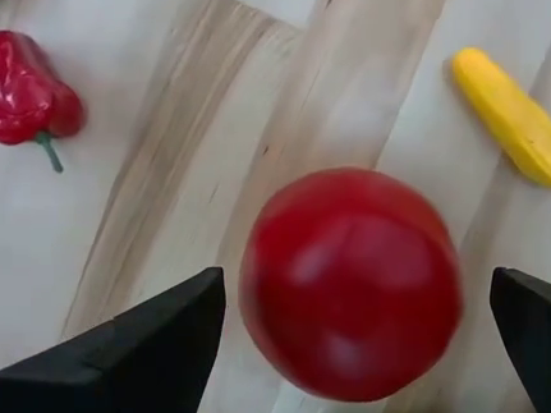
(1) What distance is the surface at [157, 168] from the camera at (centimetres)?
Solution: 15.7
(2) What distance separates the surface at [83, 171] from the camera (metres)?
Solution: 0.159
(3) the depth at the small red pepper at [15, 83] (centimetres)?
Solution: 13.4
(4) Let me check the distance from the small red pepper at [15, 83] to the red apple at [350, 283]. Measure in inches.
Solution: 4.6
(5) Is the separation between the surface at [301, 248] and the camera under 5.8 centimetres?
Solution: no
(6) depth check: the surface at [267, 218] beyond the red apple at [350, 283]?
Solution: yes
